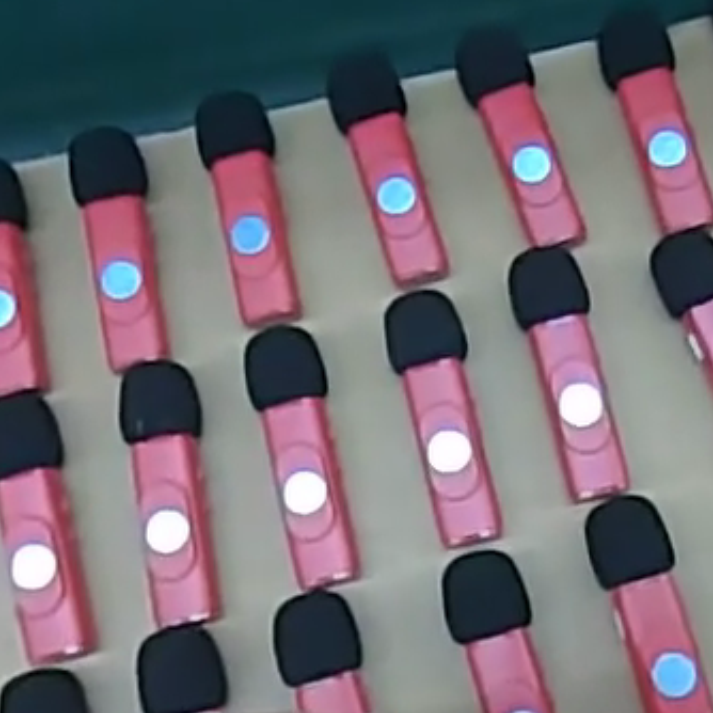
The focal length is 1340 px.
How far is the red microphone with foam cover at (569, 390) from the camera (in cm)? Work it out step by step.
Edge pixels: (536, 247), (600, 498)
Actual size ≈ 6.6 cm
Size in the image = √((600 − 536)² + (498 − 247)²) = 259 px
Depth = focal length × actual size ÷ size in the image = 1340 × 6.6 ÷ 259 = 34.1 cm
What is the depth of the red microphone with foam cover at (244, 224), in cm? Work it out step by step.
Edge pixels: (225, 92), (281, 321)
Actual size ≈ 6.3 cm
Size in the image = √((281 − 225)² + (321 − 92)²) = 236 px
Depth = focal length × actual size ÷ size in the image = 1340 × 6.3 ÷ 236 = 35.8 cm
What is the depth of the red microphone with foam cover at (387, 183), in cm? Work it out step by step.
Edge pixels: (349, 53), (433, 282)
Actual size ≈ 6.5 cm
Size in the image = √((433 − 349)² + (282 − 53)²) = 244 px
Depth = focal length × actual size ÷ size in the image = 1340 × 6.5 ÷ 244 = 35.7 cm
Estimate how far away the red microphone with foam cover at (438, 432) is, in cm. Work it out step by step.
Edge pixels: (415, 290), (466, 547)
Actual size ≈ 6.6 cm
Size in the image = √((466 − 415)² + (547 − 290)²) = 262 px
Depth = focal length × actual size ÷ size in the image = 1340 × 6.6 ÷ 262 = 33.8 cm
